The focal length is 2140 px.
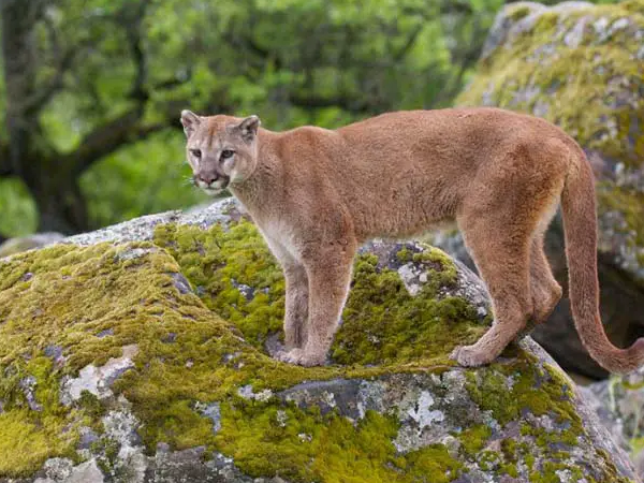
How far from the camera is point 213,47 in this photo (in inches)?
2087

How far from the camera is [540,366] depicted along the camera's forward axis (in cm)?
1419

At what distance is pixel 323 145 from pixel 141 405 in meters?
4.10

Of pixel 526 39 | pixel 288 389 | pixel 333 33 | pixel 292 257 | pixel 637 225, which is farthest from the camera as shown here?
pixel 333 33

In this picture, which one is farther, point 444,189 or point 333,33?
point 333,33

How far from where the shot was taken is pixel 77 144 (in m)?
61.3

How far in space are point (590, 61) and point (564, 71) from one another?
59 cm

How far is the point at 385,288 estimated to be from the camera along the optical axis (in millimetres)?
15479

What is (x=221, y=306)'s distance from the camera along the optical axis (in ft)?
50.3

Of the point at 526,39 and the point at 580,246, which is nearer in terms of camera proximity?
the point at 580,246

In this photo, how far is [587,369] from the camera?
2804cm

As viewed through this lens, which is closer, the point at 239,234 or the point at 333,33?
the point at 239,234

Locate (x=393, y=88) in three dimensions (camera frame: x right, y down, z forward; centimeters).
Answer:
(183, -393, 5489)

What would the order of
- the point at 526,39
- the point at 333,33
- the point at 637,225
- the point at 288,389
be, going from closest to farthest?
the point at 288,389
the point at 637,225
the point at 526,39
the point at 333,33

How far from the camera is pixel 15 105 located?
53414mm

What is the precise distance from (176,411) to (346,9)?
3724cm

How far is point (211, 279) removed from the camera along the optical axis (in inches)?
619

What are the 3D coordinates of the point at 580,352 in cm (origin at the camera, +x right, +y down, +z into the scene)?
(334, 144, 2765)

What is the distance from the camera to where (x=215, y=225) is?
16796mm

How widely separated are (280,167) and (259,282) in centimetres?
88

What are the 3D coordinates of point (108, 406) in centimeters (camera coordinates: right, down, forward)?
(-123, 95, 1237)

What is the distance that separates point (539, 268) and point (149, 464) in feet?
15.2

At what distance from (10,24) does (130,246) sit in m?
37.6
